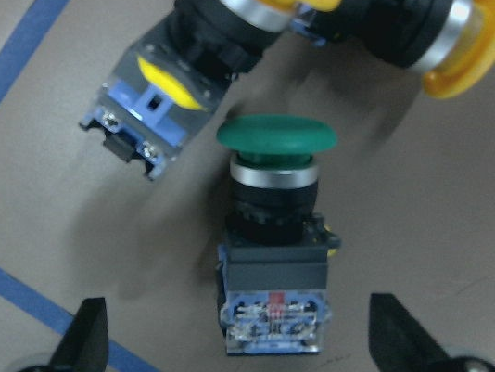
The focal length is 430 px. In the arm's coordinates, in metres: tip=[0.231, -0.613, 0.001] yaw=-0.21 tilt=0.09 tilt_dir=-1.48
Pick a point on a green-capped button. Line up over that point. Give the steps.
Green-capped button: pixel (267, 140)
Where the gripper would land: (234, 304)
Error right in the picture: about 0.006 m
Error up in the picture: about 0.066 m
Picture right, in the arm's axes = (cos(yaw), sin(yaw)) = (cos(-0.21), sin(-0.21)) = (0.978, -0.208)
Picture up, in the arm's axes = (-sin(yaw), cos(yaw)) = (0.208, 0.978)
Move = error right * picture right + error up * picture up = 0.006 * (0.978, -0.208) + 0.066 * (0.208, 0.978) = (0.020, 0.063) m
New position = tip + move = (0.231, -0.613) + (0.020, 0.063) = (0.251, -0.550) m
Length of the move = sqrt(0.020^2 + 0.063^2) = 0.066 m
Lined up to begin with (within 0.02 m)? 0.066 >= 0.02, so no
